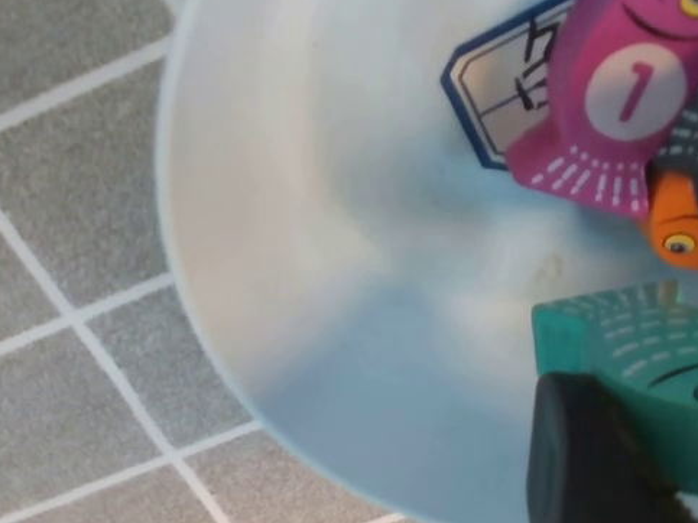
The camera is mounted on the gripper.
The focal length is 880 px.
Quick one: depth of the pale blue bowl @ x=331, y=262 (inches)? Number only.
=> 5.8
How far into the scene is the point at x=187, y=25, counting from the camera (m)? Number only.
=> 0.098
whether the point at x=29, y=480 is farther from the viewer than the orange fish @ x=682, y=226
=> yep
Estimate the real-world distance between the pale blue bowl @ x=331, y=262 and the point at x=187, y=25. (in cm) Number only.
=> 5.8
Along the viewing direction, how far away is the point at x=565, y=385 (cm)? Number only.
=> 10.9
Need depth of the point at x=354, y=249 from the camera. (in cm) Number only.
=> 15.1
